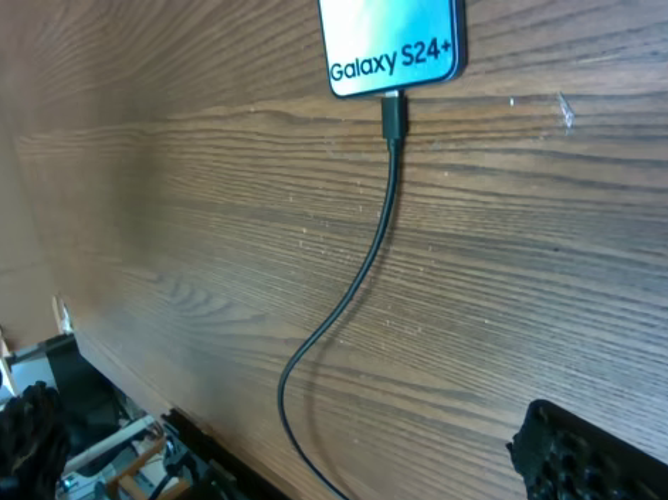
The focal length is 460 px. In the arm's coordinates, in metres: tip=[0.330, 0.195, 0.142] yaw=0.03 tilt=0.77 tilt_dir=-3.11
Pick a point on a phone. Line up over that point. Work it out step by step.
Phone: at (393, 40)
Going straight down, the gripper lands at: (551, 230)
Error right in the picture ≈ -0.080 m
Error up in the picture ≈ 0.072 m
Picture right, in the arm's axes = (cos(yaw), sin(yaw)) = (cos(0.03), sin(0.03)) = (1.000, 0.030)
Picture up, in the arm's axes = (-sin(yaw), cos(yaw)) = (-0.030, 1.000)
Move = error right * picture right + error up * picture up = -0.080 * (1.000, 0.030) + 0.072 * (-0.030, 1.000) = (-0.082, 0.070) m
New position = tip + move = (0.330, 0.195) + (-0.082, 0.070) = (0.248, 0.265) m
Length of the move = sqrt((-0.082)^2 + 0.070^2) = 0.108 m
Lined up before the move (within 0.02 m)? 0.108 >= 0.02, so no
